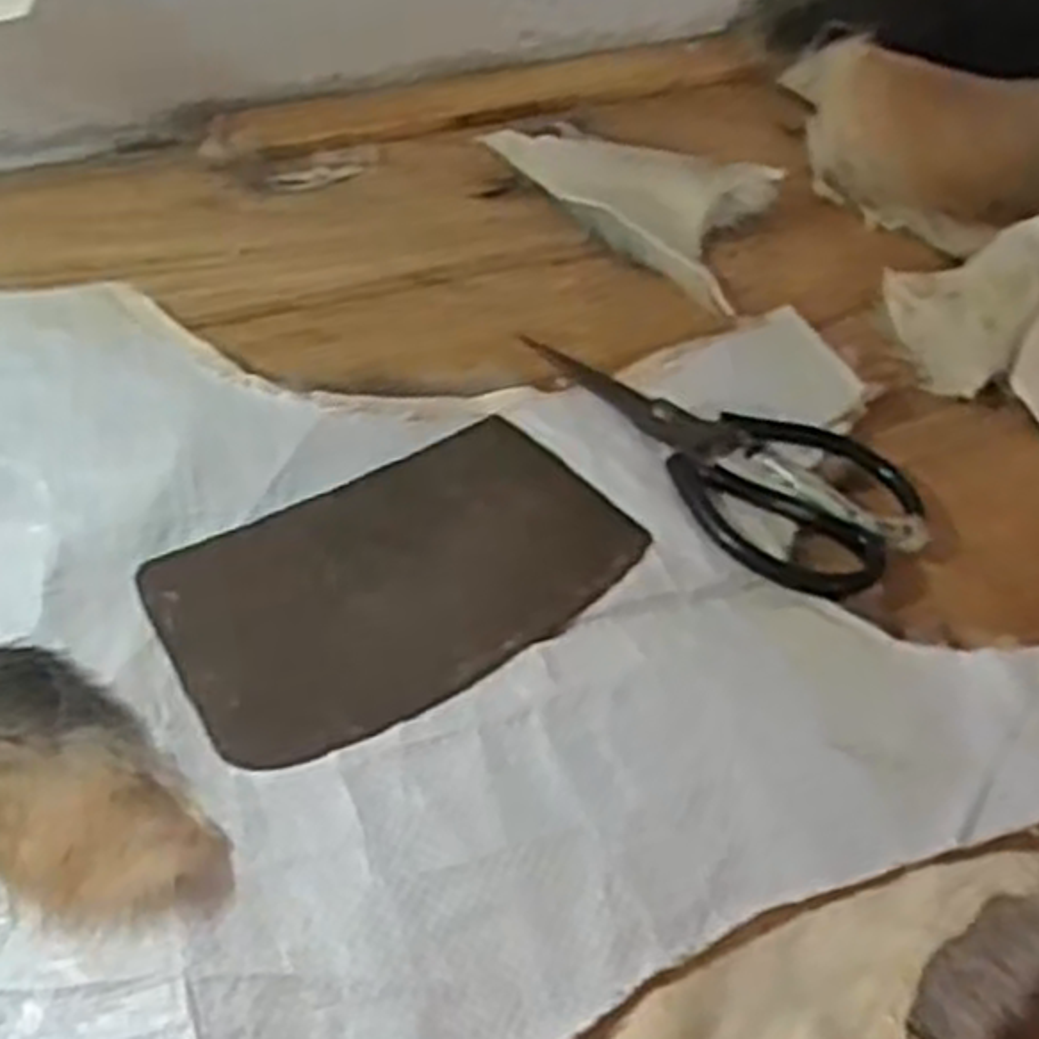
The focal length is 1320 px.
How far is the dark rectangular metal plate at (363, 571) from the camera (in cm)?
58.2
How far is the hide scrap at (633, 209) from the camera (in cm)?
77.2
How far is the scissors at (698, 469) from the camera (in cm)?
65.1
